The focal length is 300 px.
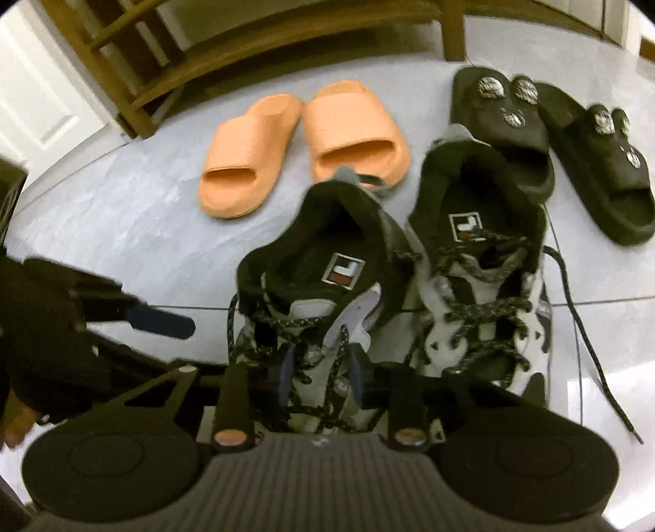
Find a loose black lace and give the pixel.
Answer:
(587, 340)

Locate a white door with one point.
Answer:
(37,102)

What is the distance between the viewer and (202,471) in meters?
0.045

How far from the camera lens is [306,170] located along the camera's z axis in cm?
35.6

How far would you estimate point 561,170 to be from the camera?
25.8 cm

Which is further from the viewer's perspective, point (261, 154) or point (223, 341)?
point (261, 154)

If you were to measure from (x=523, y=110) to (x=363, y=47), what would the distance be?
17.46 inches

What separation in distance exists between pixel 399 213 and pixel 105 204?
59.2 cm

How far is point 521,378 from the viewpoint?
0.464 ft

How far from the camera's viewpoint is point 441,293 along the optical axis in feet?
0.494

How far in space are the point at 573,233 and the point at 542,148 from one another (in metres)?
0.088

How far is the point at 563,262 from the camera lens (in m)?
0.148

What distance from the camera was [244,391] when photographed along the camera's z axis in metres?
0.076

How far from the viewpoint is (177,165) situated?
468 mm

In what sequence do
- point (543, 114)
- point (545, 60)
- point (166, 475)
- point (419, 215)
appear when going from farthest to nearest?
point (545, 60) → point (543, 114) → point (419, 215) → point (166, 475)

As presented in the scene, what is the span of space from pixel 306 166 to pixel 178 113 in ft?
1.606

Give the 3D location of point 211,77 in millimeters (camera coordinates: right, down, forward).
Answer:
(-307, -538, 663)

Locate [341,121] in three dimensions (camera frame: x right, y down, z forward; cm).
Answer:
(1.7, -16.0, 28.8)
